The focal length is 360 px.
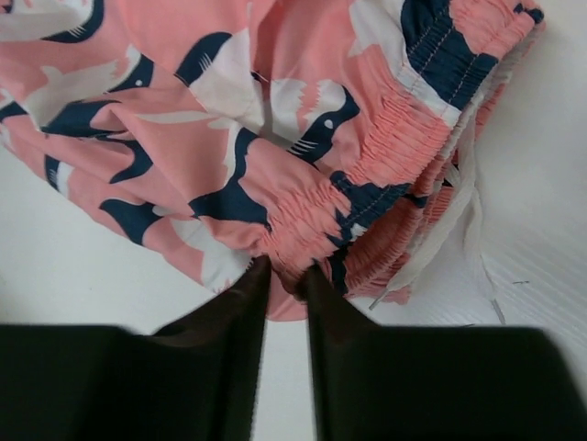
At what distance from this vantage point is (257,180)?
150mm

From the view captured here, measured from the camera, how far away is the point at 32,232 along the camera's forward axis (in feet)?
1.10

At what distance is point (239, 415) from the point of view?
0.08 metres

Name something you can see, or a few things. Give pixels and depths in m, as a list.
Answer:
- shorts [303,165]: 0.143 m
- white drawstring [447,221]: 0.173 m

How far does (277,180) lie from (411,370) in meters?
0.12

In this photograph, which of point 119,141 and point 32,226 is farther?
point 32,226

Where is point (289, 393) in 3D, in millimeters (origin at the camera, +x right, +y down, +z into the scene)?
(-5, 128, 263)

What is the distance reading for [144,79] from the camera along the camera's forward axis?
0.683 ft

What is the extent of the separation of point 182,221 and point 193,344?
0.15 metres

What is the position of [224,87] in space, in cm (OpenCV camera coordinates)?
(-3.6, -6.4, 17.6)

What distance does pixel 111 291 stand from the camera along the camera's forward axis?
313 millimetres

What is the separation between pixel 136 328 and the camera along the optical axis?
1.027 feet

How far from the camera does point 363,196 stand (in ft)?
0.43

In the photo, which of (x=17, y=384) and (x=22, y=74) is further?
(x=22, y=74)

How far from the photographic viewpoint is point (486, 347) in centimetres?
3.2

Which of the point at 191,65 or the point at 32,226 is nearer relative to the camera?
the point at 191,65

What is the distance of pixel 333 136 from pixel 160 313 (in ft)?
0.74
